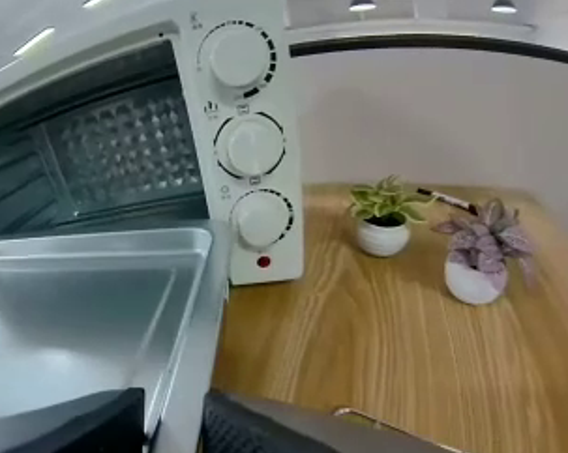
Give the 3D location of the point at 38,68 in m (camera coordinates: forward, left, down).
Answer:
(0.148, 0.174, -0.132)

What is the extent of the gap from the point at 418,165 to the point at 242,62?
0.43 meters

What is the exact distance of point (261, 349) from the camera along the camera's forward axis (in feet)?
0.76

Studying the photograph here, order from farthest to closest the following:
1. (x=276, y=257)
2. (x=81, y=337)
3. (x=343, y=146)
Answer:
(x=343, y=146)
(x=276, y=257)
(x=81, y=337)

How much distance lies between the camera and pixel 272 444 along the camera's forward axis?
64mm

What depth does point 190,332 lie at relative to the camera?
4.67 inches

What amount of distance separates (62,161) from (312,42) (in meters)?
0.49

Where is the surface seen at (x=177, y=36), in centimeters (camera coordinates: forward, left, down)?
(17.2, 6.5, -13.7)

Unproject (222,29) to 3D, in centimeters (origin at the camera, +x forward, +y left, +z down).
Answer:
(17.1, 3.2, -13.5)

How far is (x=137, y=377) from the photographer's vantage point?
0.11 m

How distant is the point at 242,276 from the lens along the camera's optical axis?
10.53 inches

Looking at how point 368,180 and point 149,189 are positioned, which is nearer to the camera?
point 149,189

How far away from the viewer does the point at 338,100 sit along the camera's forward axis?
1.612 ft

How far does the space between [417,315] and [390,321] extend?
2.8 cm

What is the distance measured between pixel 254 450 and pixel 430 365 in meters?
0.20

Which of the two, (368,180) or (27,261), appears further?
(368,180)

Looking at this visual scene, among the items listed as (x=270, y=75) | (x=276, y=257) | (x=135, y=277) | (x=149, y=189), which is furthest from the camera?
(x=149, y=189)

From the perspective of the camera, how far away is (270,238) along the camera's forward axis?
244 mm

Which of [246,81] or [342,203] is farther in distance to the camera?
[342,203]

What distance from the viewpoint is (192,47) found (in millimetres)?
174

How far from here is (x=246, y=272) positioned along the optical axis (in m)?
0.27

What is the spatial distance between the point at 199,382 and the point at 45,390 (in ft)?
0.27

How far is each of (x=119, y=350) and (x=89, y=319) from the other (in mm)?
31
